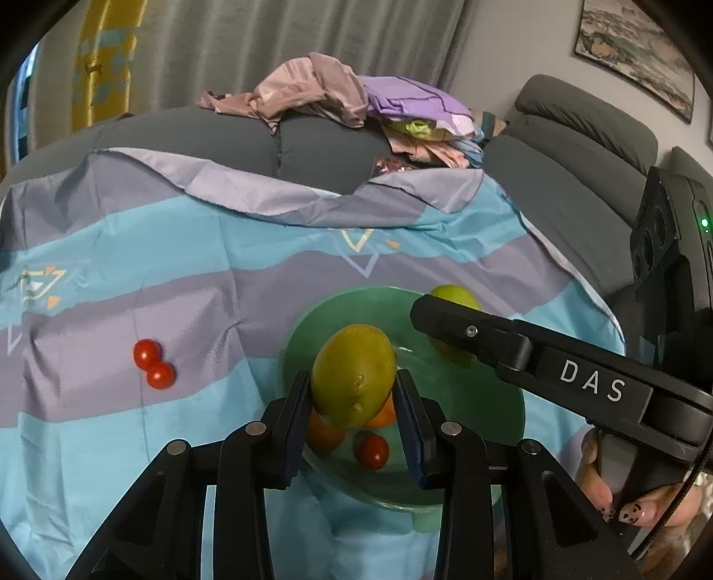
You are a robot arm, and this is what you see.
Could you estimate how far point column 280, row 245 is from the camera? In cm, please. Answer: 40.6
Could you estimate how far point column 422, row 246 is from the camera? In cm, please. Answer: 52.7
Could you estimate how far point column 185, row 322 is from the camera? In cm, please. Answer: 25.3
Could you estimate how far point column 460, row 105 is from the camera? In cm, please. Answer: 52.0
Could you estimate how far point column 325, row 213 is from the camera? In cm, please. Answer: 45.8
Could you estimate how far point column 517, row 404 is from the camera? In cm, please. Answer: 19.8
